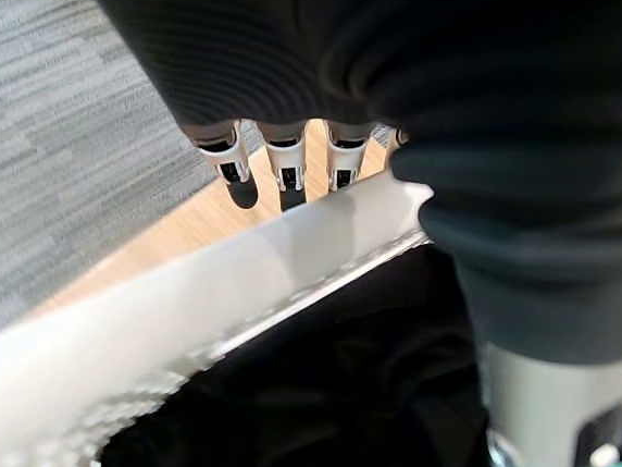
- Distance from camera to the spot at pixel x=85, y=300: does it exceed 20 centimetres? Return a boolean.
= False
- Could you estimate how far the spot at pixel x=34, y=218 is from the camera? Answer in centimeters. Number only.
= 71.6
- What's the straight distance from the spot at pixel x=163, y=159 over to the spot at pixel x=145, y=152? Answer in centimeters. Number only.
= 4.2
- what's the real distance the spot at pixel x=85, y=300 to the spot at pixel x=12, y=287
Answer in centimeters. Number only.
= 76.9
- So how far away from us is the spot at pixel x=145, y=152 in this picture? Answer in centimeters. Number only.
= 82.2
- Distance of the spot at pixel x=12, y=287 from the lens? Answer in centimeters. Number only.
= 66.4
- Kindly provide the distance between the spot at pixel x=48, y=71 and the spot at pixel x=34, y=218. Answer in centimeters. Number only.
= 36.8
